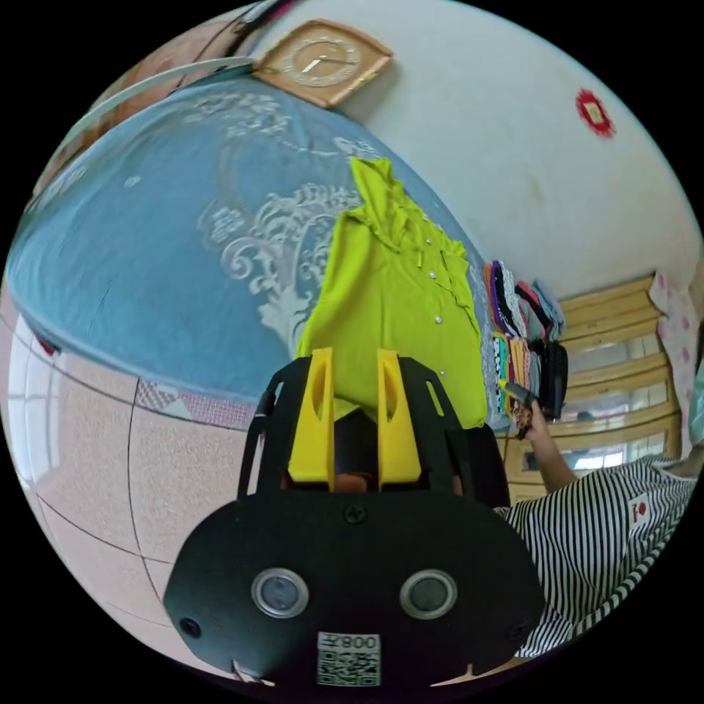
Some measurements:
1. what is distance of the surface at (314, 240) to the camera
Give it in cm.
38.5
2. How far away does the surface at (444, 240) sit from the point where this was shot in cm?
80.4
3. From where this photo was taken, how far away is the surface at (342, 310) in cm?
39.2
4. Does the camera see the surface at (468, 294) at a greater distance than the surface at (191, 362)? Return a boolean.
true
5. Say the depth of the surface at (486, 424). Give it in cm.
77.8
